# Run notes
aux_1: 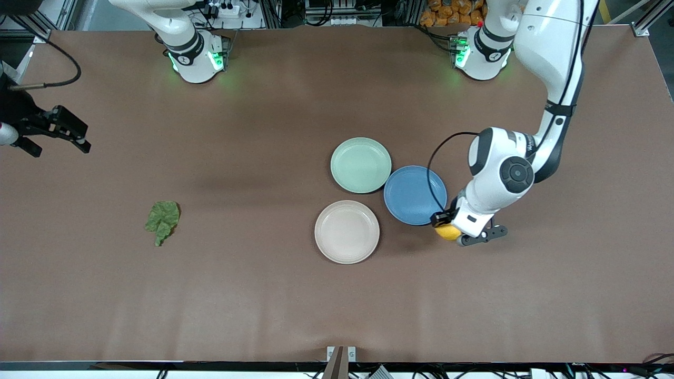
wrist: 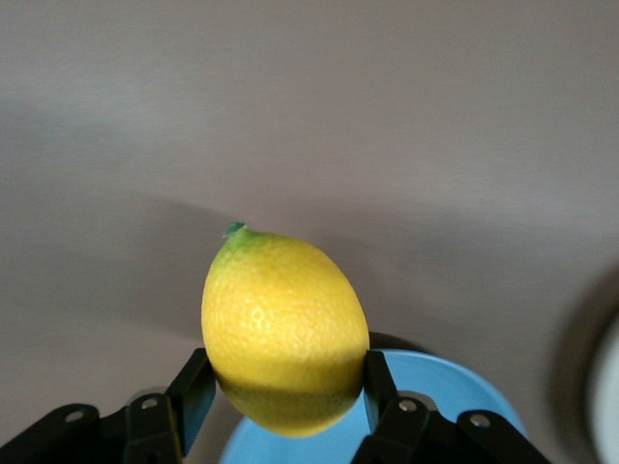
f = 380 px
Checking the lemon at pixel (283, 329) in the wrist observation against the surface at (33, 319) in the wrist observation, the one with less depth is the lemon at pixel (283, 329) in the wrist observation.
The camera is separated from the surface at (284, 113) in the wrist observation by 21.7 centimeters.
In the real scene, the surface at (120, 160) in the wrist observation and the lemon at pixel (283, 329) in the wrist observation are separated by 15.7 centimeters, point to point.
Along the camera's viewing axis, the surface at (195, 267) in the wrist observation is 22.8 centimeters out.
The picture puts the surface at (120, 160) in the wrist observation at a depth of 21.4 centimeters.
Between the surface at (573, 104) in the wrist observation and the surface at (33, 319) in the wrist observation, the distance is 35.5 centimeters.
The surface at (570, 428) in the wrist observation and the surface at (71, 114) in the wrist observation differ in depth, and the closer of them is the surface at (71, 114) in the wrist observation.
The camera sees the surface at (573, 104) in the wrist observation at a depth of 22.9 centimeters.
